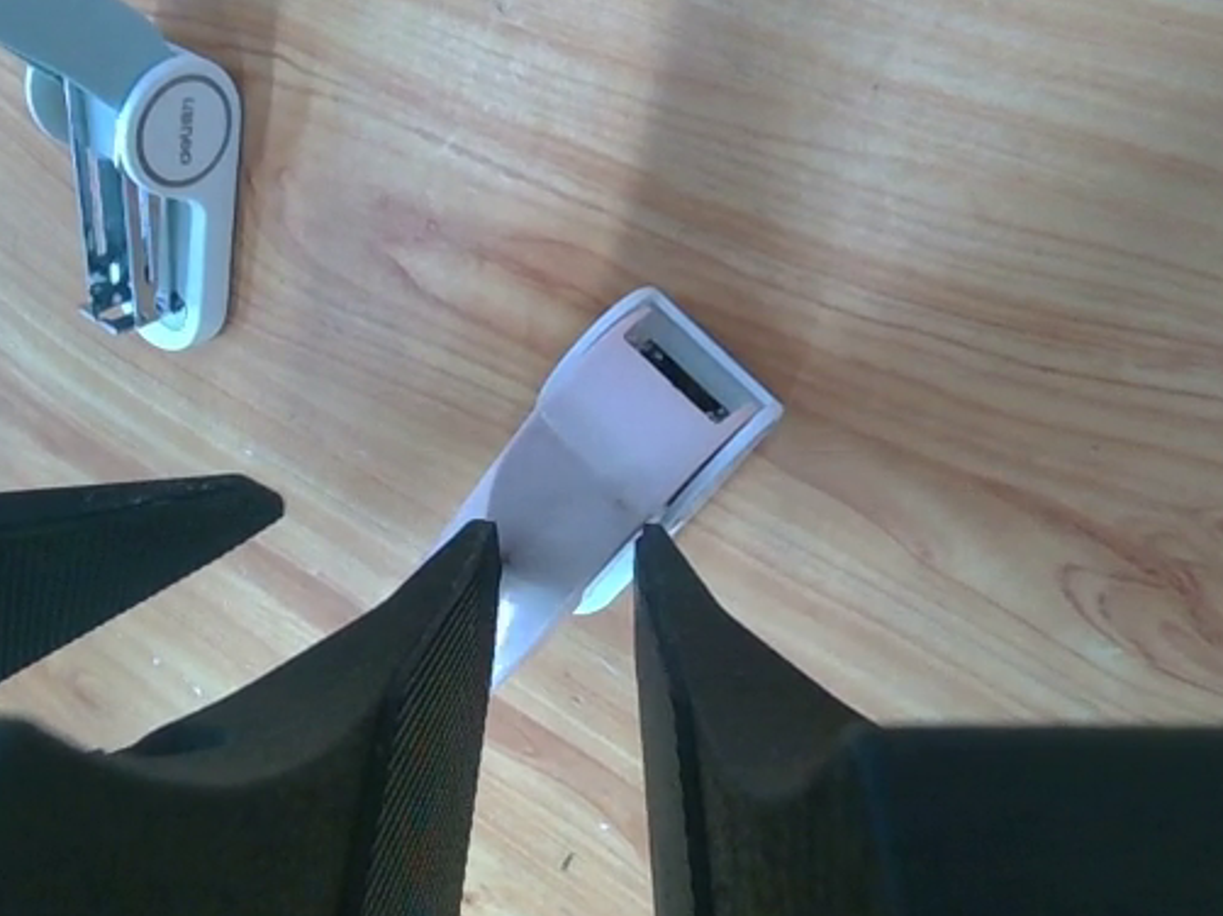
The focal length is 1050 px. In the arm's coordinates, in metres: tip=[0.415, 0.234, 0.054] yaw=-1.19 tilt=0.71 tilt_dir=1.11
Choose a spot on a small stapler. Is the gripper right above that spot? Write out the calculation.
Small stapler: pixel (132, 101)
Where the gripper would land: (564, 543)
Error right in the image ≈ -0.088 m
Error up in the image ≈ 0.057 m
Image right, in the arm's axes = (cos(yaw), sin(yaw)) = (cos(-1.19), sin(-1.19)) = (0.372, -0.928)
Image up, in the arm's axes = (-sin(yaw), cos(yaw)) = (0.928, 0.372)
Move = error right × image right + error up × image up = -0.088 × (0.372, -0.928) + 0.057 × (0.928, 0.372) = (0.020, 0.103) m
New position = tip + move = (0.415, 0.234) + (0.020, 0.103) = (0.435, 0.337) m
Length of the move = √(0.020² + 0.103²) = 0.105 m
Lined up (within 0.02 m)? 0.105 ≥ 0.02, so no
